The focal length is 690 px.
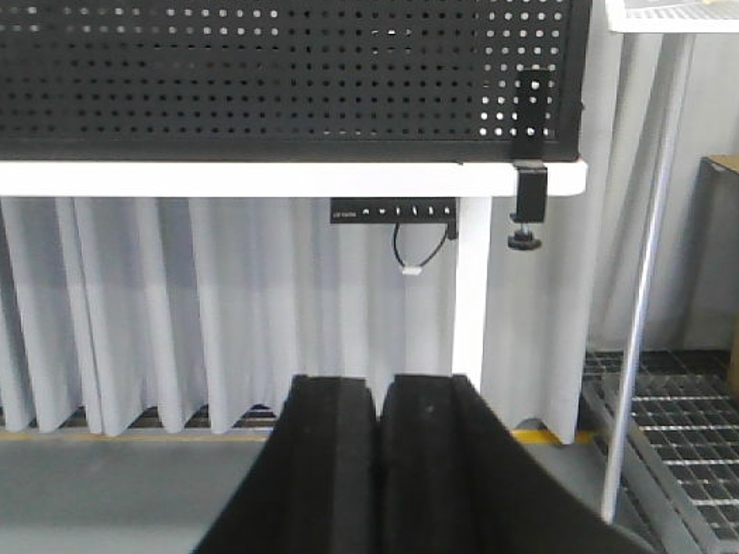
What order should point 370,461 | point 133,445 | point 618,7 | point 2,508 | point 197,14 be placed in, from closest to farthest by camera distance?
point 370,461 < point 197,14 < point 618,7 < point 2,508 < point 133,445

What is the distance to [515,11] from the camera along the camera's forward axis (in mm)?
676

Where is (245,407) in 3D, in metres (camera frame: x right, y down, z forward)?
(-0.294, 0.309, 1.683)

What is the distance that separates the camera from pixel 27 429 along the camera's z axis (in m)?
1.659

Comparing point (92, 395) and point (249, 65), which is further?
point (92, 395)

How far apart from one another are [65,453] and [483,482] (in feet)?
5.653

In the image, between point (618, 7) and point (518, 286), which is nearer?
point (618, 7)

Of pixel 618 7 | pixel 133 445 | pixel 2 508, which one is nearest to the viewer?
pixel 618 7

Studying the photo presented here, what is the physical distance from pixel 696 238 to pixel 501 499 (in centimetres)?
172.4

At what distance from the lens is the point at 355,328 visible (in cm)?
156.1

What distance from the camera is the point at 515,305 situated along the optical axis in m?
1.538

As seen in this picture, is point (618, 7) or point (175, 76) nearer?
point (175, 76)

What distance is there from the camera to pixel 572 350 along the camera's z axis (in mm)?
1560

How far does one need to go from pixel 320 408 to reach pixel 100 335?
1541mm

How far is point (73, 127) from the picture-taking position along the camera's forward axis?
2.345 feet

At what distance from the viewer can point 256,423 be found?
1678 millimetres

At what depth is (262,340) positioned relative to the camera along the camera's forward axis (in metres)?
1.622

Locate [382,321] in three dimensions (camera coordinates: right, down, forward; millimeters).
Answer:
(29, 100, 1582)

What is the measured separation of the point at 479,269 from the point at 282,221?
56.6 cm

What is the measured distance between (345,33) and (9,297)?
1165 mm

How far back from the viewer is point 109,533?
139.7 cm

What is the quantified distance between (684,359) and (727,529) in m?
0.637

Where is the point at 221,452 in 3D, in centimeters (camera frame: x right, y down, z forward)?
(-33.5, 39.7, 161.6)
